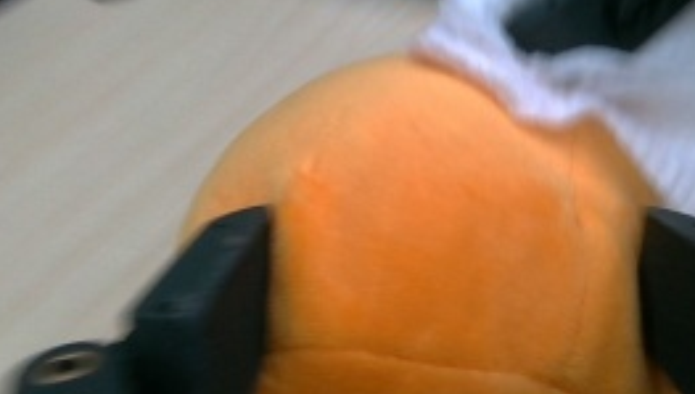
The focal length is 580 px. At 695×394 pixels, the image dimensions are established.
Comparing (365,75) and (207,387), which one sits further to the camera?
(365,75)

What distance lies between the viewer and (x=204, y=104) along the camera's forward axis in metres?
0.316

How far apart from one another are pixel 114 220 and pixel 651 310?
239mm

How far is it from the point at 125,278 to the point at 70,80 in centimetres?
18.0

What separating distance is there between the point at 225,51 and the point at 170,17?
7.3 cm

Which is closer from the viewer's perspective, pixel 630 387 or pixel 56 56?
pixel 630 387

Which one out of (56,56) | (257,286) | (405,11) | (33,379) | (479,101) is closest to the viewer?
(33,379)

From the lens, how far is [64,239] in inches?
10.57

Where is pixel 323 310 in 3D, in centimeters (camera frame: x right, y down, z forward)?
(-0.3, 1.7, 8.6)

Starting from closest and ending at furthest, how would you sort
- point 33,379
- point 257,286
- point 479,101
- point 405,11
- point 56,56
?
point 33,379 → point 257,286 → point 479,101 → point 405,11 → point 56,56

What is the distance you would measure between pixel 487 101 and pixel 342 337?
5.6cm

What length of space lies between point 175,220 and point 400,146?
0.188 m

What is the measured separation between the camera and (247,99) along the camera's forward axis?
0.310m

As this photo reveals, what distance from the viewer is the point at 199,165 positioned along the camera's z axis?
11.10 inches

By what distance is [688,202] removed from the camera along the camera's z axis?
109 mm

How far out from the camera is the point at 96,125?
326mm

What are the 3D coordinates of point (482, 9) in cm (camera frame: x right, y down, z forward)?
(2.8, -3.8, 11.5)

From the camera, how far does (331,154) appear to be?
9.4cm

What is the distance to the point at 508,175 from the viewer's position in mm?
88

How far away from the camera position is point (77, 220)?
276 millimetres

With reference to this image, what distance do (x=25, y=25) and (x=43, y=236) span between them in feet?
0.783

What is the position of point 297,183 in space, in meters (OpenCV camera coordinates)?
(-0.008, -0.002, 0.094)
